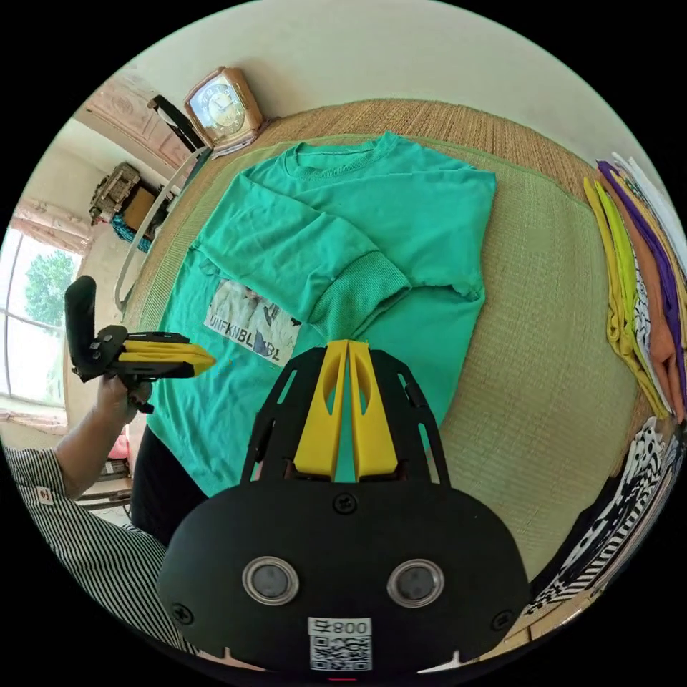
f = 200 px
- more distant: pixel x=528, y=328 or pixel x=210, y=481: pixel x=210, y=481
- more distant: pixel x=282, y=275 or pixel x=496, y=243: pixel x=282, y=275
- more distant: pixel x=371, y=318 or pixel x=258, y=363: pixel x=258, y=363
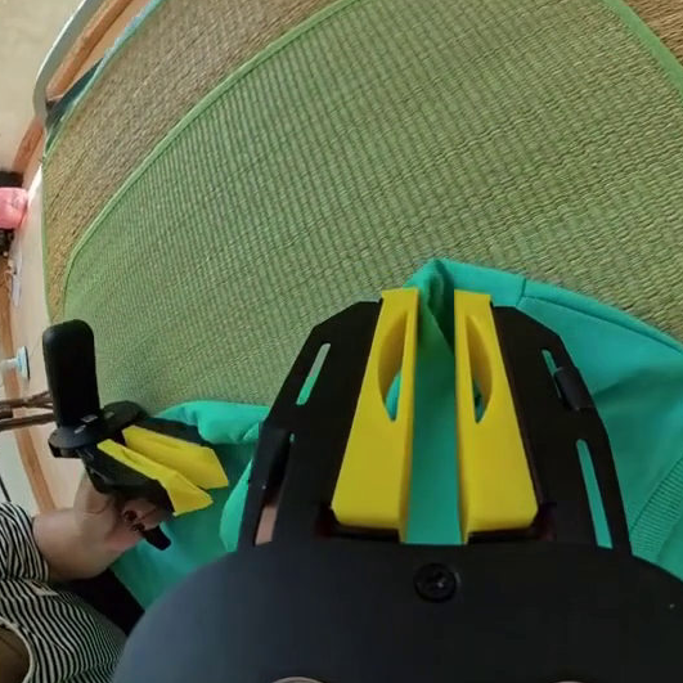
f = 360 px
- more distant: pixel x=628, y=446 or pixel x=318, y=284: pixel x=318, y=284
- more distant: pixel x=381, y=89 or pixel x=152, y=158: pixel x=152, y=158
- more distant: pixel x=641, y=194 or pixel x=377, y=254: pixel x=377, y=254
